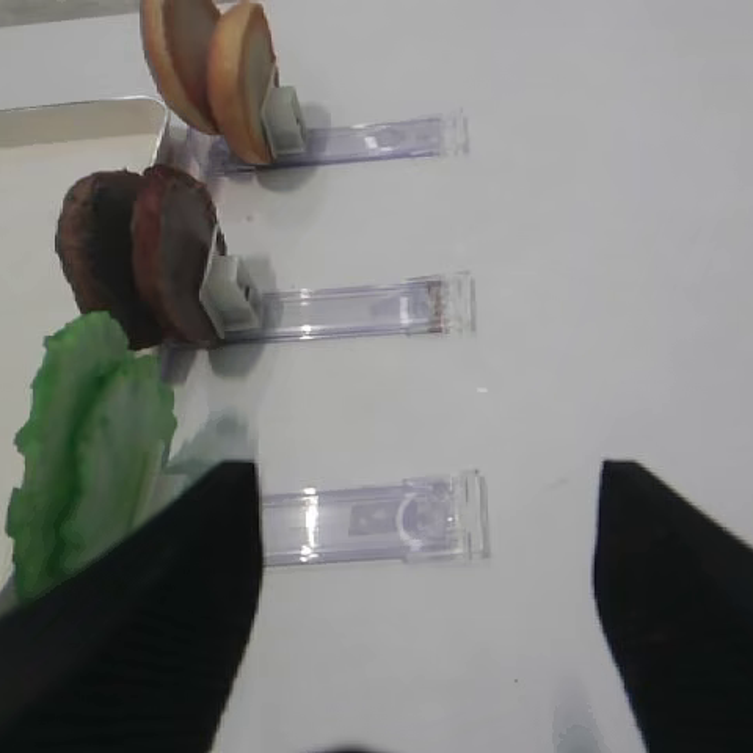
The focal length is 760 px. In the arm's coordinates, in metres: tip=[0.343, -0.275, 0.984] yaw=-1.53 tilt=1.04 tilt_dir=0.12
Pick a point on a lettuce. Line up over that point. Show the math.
Lettuce: pixel (88, 455)
Going straight down, the gripper lands: below the picture
Gap right in the picture ≈ -0.131 m
Gap up in the picture ≈ 0.079 m
Picture right, in the arm's axes = (cos(yaw), sin(yaw)) = (cos(-1.53), sin(-1.53)) = (0.041, -0.999)
Picture up, in the arm's axes = (-sin(yaw), cos(yaw)) = (0.999, 0.041)
Move = gap right × picture right + gap up × picture up = -0.131 × (0.041, -0.999) + 0.079 × (0.999, 0.041) = (0.074, 0.134) m
New position = tip + move = (0.343, -0.275) + (0.074, 0.134) = (0.417, -0.141) m
Length of the move = √(0.074² + 0.134²) = 0.153 m
Lined up before the move (within 0.02 m)? 0.153 ≥ 0.02, so no
